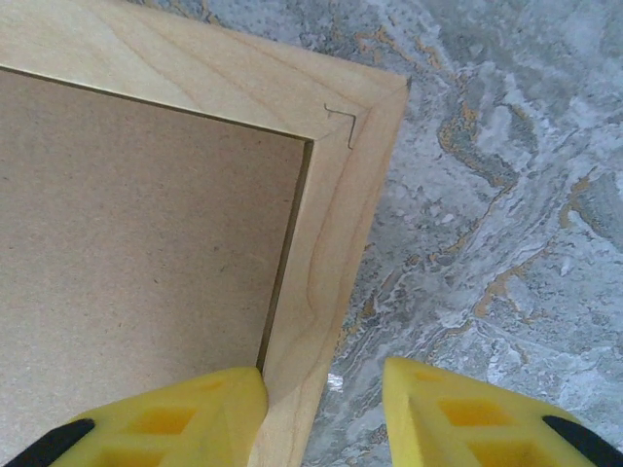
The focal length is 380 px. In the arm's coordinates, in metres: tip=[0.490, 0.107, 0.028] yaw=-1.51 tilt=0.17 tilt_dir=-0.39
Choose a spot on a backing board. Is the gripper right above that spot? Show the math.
Backing board: at (127, 224)
Where the gripper would land: (315, 368)
Offset right in the image ≈ -0.043 m
Offset up in the image ≈ 0.038 m
Image right, in the arm's axes = (cos(yaw), sin(yaw)) = (cos(-1.51), sin(-1.51)) = (0.061, -0.998)
Image up, in the arm's axes = (-sin(yaw), cos(yaw)) = (0.998, 0.061)
Move = offset right × image right + offset up × image up = -0.043 × (0.061, -0.998) + 0.038 × (0.998, 0.061) = (0.035, 0.045) m
Goal = tip + move = (0.490, 0.107) + (0.035, 0.045) = (0.525, 0.152) m
Distance to move = √(0.035² + 0.045²) = 0.057 m
Lined up (within 0.02 m)? 0.057 ≥ 0.02, so no
